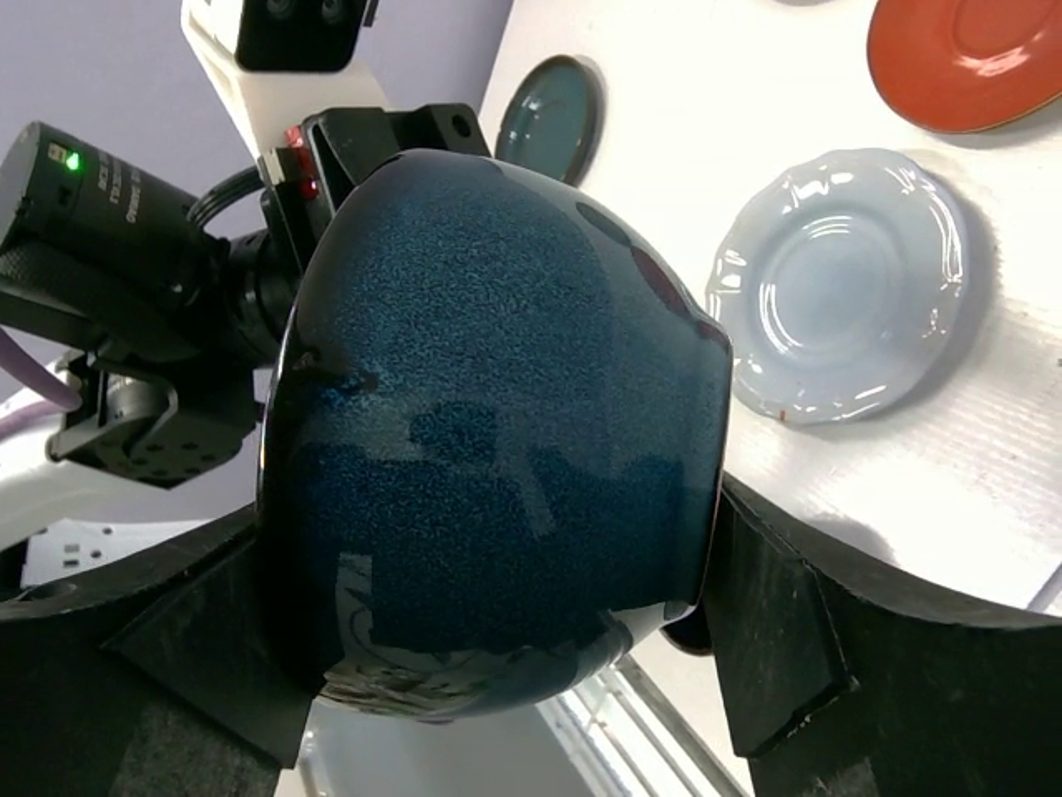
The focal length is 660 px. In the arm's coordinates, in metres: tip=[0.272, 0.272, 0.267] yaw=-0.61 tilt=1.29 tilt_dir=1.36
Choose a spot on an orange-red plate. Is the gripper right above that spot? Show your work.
Orange-red plate: pixel (956, 65)
Spot straight below the gripper: (983, 507)
Gap right in the image ≈ 0.022 m (as if seen from straight overhead; perspective puts the point's pixel left of the landing spot)
Gap up in the image ≈ 0.208 m
Image right, in the arm's axes = (cos(yaw), sin(yaw)) = (cos(-0.61), sin(-0.61)) = (0.820, -0.573)
Image up, in the arm's axes = (-sin(yaw), cos(yaw)) = (0.573, 0.820)
Move = gap right × image right + gap up × image up = 0.022 × (0.820, -0.573) + 0.208 × (0.573, 0.820) = (0.137, 0.158) m
Target = tip + move = (0.272, 0.272) + (0.137, 0.158) = (0.409, 0.430) m
Distance to move = √(0.137² + 0.158²) = 0.209 m
Lined up (within 0.02 m)? 0.209 ≥ 0.02, so no
